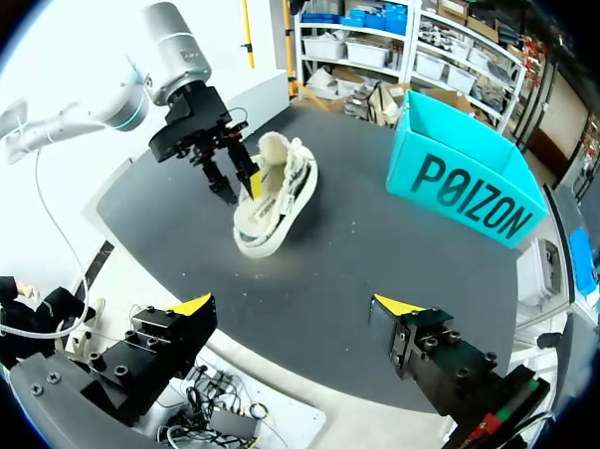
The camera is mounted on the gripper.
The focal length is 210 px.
<question>What is the true 3D distance from the spot at pixel [364, 86] to the spot at pixel [305, 241], in millimeters? Don't use digits.</question>
<answer>Two thousand two hundred thirty-two millimetres</answer>
<question>As seen in the photo, which lies farther from the camera: the spot at pixel [278, 182] or the spot at pixel [354, 304]?</question>
<answer>The spot at pixel [278, 182]</answer>
<question>The spot at pixel [355, 102] or the spot at pixel [144, 283], which one's closer?</question>
<answer>The spot at pixel [144, 283]</answer>
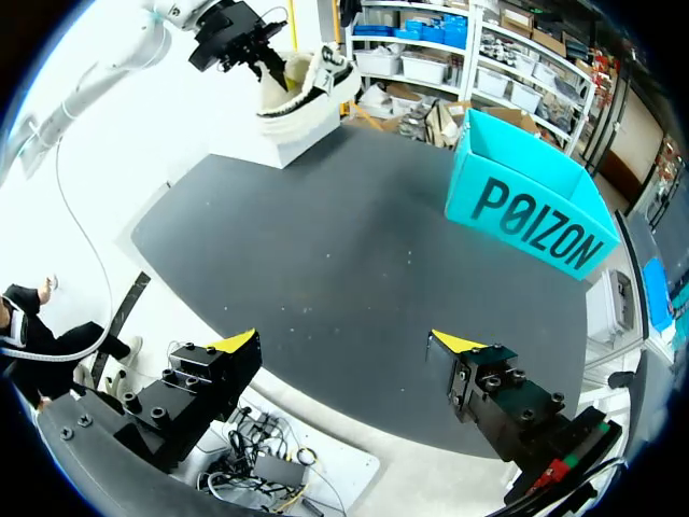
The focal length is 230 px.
<question>What is the true 3D distance from the spot at pixel [342, 309] to the spot at pixel [413, 152], in millimeters? Don't use digits.</question>
<answer>Four hundred seventy-two millimetres</answer>
<question>As seen in the photo, which lies farther from the camera: the spot at pixel [413, 152] or the spot at pixel [515, 277]?</question>
<answer>The spot at pixel [413, 152]</answer>
<question>The spot at pixel [389, 114] or the spot at pixel [517, 278], which one's closer?</question>
<answer>The spot at pixel [517, 278]</answer>
